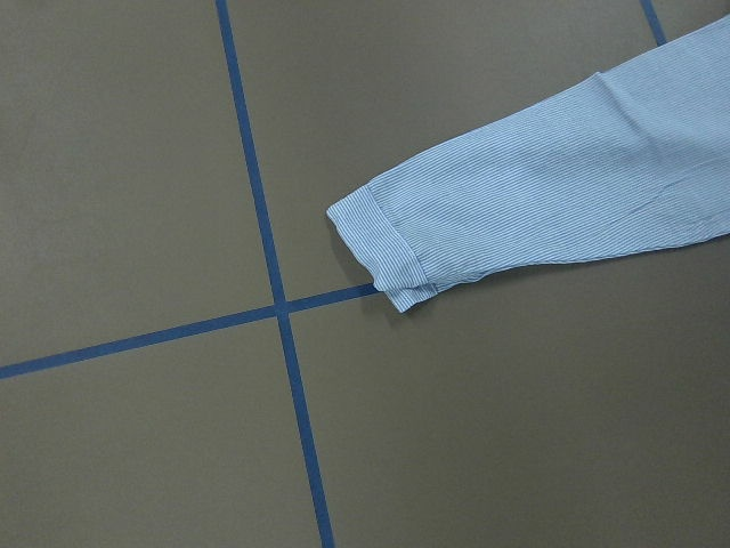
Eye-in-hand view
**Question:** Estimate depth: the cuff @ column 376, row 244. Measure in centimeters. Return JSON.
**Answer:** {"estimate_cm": 44.7}

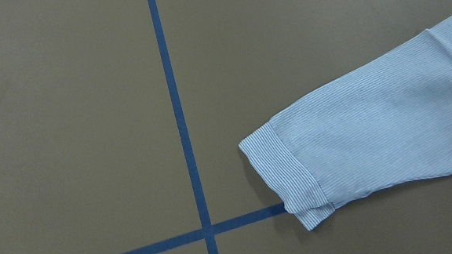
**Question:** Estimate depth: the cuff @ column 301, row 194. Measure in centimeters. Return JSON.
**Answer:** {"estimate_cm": 37.4}

